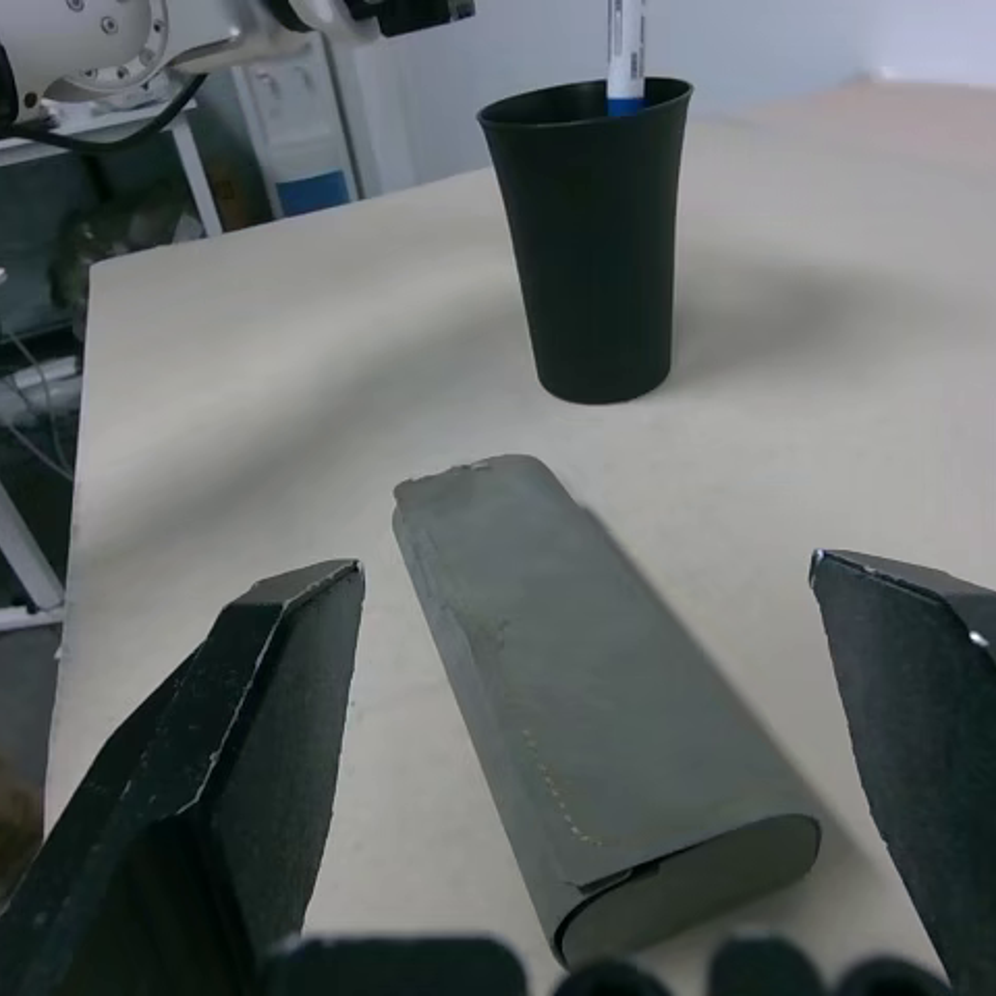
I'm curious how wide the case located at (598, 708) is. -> 5.5 centimeters
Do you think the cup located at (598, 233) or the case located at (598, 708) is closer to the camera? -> the case
